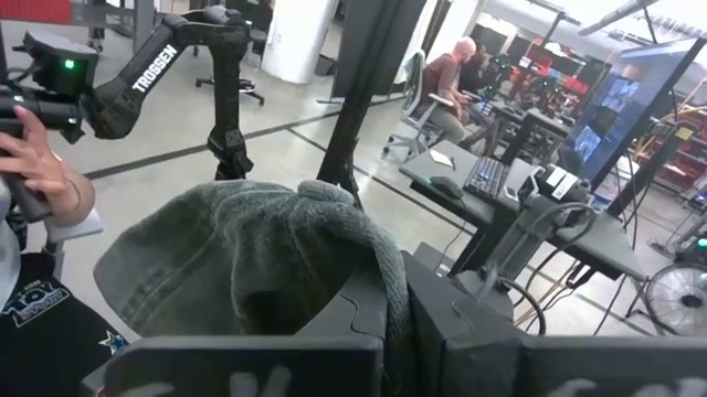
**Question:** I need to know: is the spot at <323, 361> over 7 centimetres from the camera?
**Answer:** No

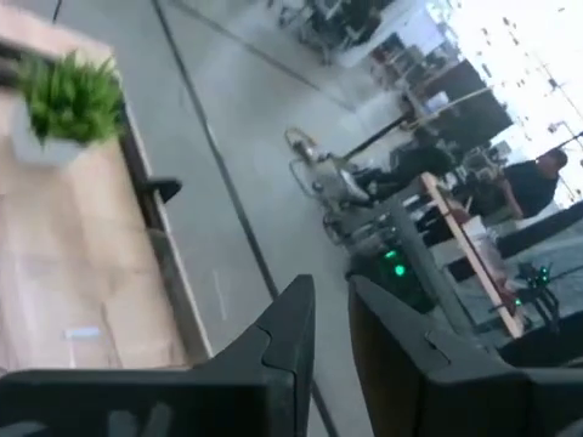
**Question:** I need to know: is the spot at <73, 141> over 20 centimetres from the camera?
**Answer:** Yes

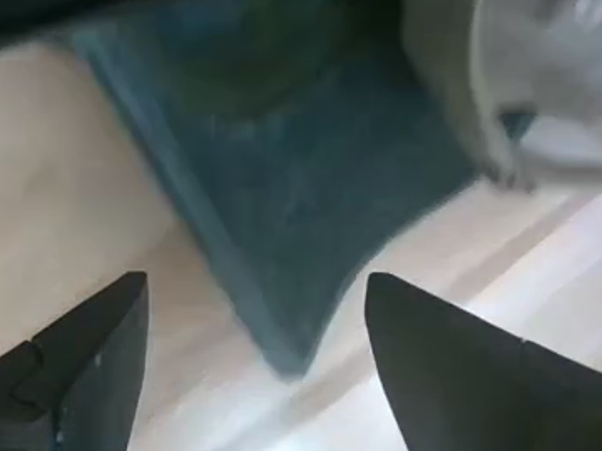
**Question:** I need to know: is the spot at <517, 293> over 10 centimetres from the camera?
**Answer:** Yes

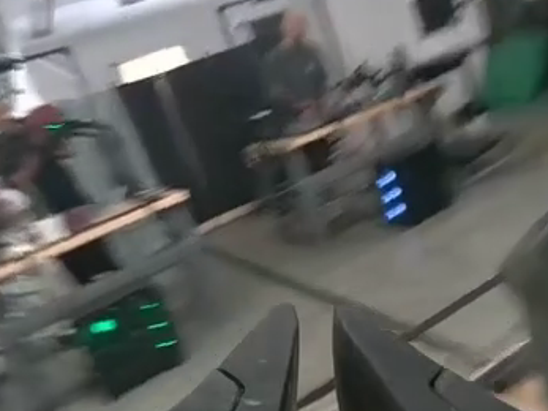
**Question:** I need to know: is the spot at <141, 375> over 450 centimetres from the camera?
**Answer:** No

